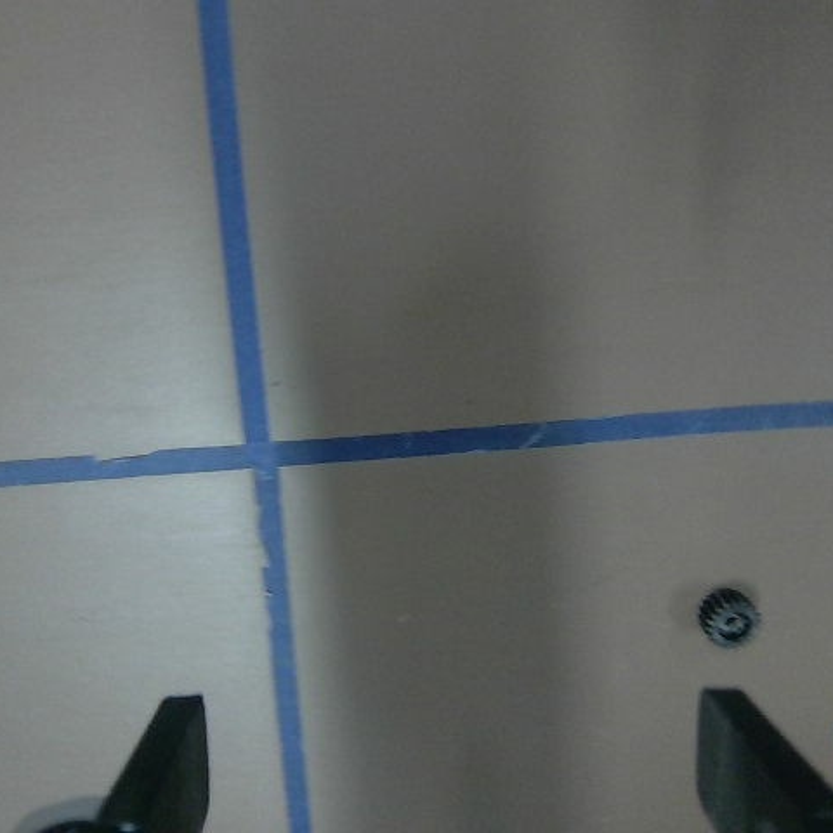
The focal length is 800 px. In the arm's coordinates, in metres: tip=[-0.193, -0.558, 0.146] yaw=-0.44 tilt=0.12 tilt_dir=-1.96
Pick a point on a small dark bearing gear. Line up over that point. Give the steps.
Small dark bearing gear: at (729, 616)
Where the gripper would land: (416, 474)
Gap right in the image ≈ 0.126 m
Gap up in the image ≈ -0.063 m
Image right, in the arm's axes = (cos(yaw), sin(yaw)) = (cos(-0.44), sin(-0.44)) = (0.905, -0.426)
Image up, in the arm's axes = (-sin(yaw), cos(yaw)) = (0.426, 0.905)
Move = gap right · image right + gap up · image up = 0.126 · (0.905, -0.426) + (-0.063) · (0.426, 0.905) = (0.087, -0.111) m
New position = tip + move = (-0.193, -0.558) + (0.087, -0.111) = (-0.106, -0.669) m
Distance to move = √(0.087² + (-0.111)²) = 0.141 m
Lined up before moving (within 0.02 m)? 0.141 ≥ 0.02, so no
